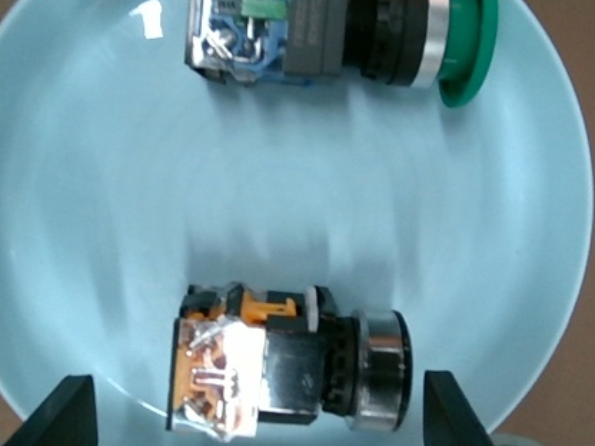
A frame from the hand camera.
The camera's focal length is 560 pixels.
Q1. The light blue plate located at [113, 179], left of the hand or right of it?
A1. left

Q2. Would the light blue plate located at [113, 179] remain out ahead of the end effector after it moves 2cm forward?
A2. no

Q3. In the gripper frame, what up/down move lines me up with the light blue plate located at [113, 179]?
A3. 6.0cm up

